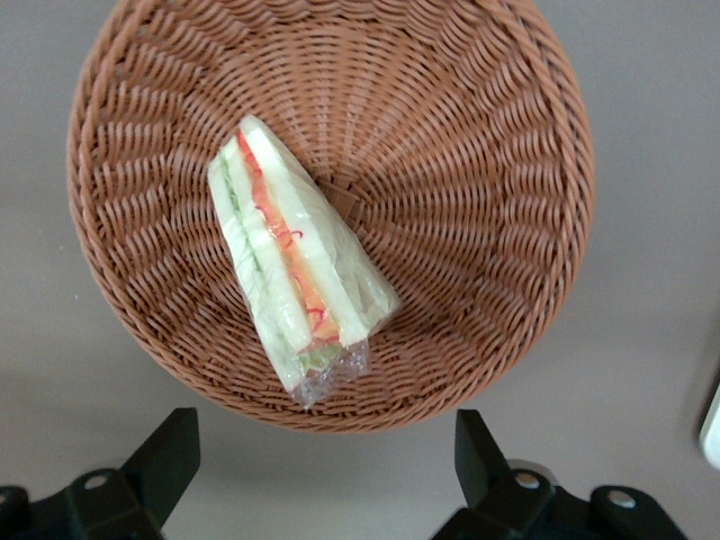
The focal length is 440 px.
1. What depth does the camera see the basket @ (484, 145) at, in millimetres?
268 mm
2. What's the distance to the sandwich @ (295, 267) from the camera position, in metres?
0.208 m
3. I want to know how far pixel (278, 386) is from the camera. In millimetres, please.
307 mm
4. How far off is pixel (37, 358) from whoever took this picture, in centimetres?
35.0 cm
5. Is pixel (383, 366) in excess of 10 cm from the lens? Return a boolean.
true
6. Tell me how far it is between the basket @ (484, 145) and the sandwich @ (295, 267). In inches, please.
5.7 in
